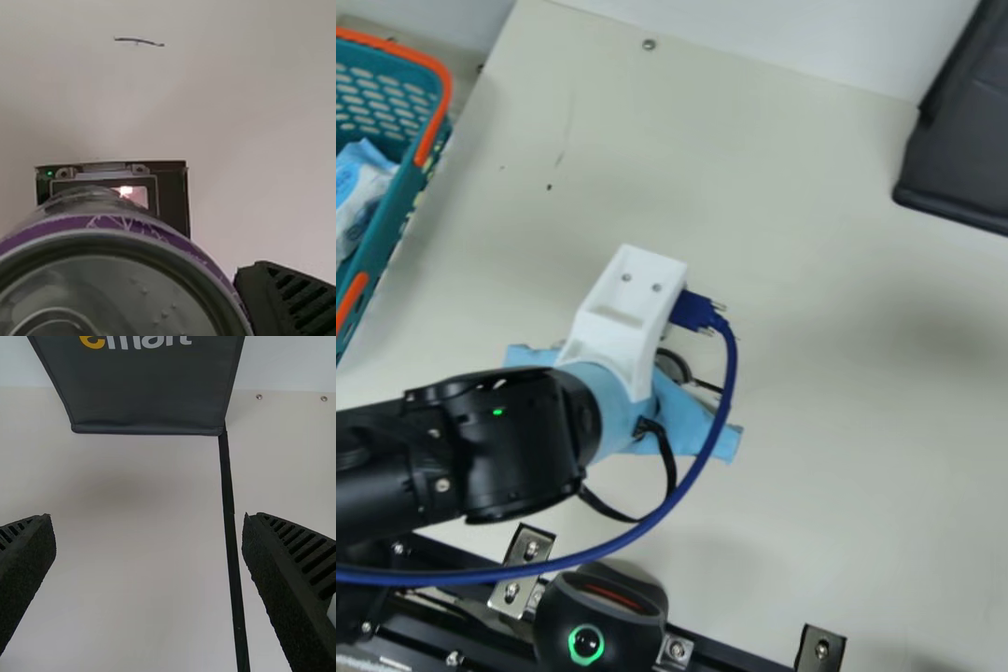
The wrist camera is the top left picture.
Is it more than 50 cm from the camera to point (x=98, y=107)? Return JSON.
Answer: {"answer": false}
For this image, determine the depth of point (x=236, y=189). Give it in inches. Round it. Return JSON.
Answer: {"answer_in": 11}
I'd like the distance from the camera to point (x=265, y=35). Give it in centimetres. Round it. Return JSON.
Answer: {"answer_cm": 28}
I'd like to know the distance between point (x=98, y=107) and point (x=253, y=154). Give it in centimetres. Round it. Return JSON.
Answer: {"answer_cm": 8}
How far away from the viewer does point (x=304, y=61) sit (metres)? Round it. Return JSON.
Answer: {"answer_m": 0.28}
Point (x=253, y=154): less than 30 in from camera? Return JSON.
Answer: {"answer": true}
